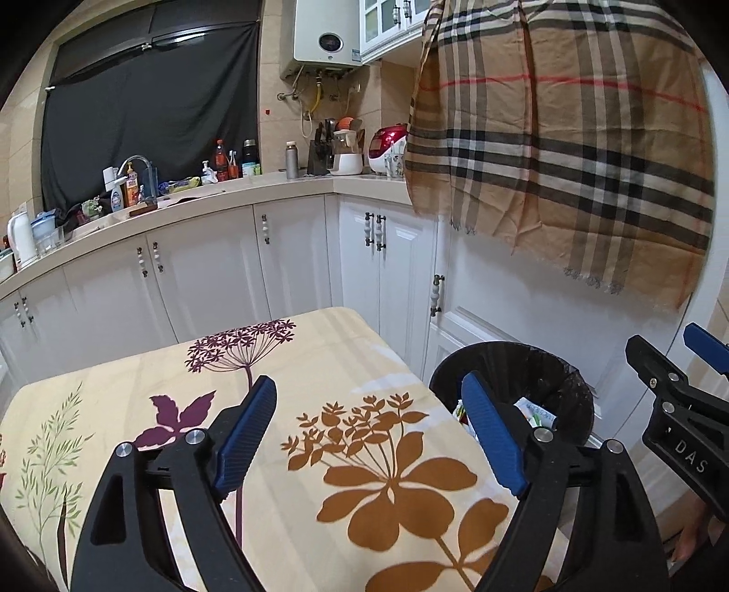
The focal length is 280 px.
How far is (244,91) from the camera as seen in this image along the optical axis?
1117mm

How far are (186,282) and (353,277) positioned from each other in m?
0.690

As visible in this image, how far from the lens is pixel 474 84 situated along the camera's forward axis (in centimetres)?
37.2

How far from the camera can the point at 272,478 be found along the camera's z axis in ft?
0.636

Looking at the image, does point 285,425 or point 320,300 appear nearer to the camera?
point 285,425

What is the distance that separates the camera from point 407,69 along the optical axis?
109.7 centimetres

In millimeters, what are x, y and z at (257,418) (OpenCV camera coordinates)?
(-41, 42, 92)

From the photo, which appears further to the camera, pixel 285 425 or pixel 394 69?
pixel 394 69

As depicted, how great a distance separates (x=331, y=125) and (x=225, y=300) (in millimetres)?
1043

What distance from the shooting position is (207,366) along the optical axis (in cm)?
31.7

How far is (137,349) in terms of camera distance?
87.3 cm

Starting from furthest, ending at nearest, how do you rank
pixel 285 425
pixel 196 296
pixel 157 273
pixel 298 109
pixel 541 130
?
pixel 298 109, pixel 196 296, pixel 157 273, pixel 541 130, pixel 285 425

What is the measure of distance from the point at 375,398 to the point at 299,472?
0.364 ft

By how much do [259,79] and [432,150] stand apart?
132.9 centimetres

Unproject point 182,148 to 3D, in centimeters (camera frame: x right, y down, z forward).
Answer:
(-102.3, -86.4, 109.9)

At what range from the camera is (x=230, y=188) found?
1.276m

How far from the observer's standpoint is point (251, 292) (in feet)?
3.570
